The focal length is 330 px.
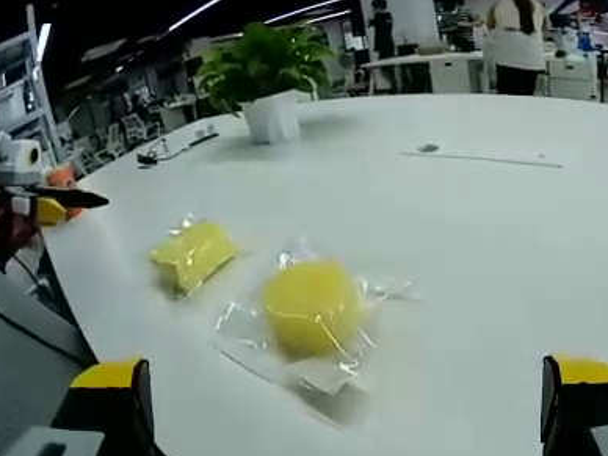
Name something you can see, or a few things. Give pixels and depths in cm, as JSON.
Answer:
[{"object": "potted plant", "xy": [267, 76], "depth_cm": 77.2}, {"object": "rectangular yellow block", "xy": [195, 253], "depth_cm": 37.5}, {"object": "round yellow block", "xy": [311, 306], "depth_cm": 24.6}]

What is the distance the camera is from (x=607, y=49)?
5.461 ft

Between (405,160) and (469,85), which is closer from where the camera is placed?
(405,160)

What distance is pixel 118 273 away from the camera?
0.448m

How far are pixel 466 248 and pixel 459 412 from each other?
196mm

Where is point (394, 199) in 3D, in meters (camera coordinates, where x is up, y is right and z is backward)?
(0.041, 0.129, -0.462)

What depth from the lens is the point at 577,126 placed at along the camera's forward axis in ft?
2.018

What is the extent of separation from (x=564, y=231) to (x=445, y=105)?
0.799 metres

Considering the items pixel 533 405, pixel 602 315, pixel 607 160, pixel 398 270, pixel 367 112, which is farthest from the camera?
pixel 367 112

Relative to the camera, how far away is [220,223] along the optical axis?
0.522 metres

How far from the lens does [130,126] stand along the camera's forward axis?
4.998 meters

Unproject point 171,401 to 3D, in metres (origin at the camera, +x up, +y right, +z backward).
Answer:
(-0.141, -0.112, -0.228)

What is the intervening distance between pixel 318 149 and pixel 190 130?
102.4 centimetres

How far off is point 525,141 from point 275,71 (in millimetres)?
623

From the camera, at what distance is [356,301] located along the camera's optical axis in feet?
0.836

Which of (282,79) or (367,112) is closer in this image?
(282,79)

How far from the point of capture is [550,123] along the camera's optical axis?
0.658 metres

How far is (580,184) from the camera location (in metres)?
0.375
